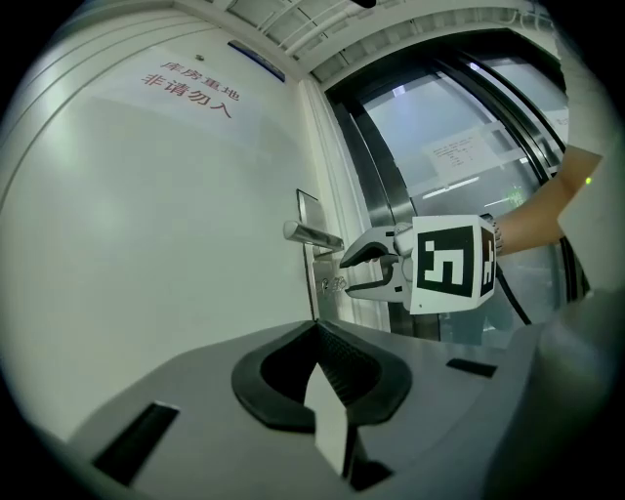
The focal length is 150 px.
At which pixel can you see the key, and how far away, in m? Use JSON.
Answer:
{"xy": [332, 286], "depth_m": 0.283}

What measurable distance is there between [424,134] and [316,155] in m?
0.658

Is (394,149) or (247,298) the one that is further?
(394,149)

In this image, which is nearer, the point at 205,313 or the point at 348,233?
the point at 205,313

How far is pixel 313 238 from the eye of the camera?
7.34 inches

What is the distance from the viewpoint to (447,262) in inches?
3.58

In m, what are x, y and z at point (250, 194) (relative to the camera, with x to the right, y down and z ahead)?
(-0.093, -0.082, 0.201)

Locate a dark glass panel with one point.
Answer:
[459,147]

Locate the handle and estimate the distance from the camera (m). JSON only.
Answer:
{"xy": [311, 235], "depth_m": 0.180}

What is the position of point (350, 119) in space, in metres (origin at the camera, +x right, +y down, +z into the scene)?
(0.220, -0.779, 0.697)

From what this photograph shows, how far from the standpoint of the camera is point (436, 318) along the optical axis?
18.63 inches

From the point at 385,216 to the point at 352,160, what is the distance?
1.069 feet

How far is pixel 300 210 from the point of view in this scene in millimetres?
281

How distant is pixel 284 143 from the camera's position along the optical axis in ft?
0.977

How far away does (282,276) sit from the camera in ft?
0.700

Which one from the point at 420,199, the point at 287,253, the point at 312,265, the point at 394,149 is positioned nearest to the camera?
the point at 287,253

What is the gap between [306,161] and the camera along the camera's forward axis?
0.347 metres

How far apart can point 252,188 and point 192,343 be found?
0.690 ft

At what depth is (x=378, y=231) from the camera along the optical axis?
0.195 m

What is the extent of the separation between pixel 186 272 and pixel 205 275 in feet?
0.066
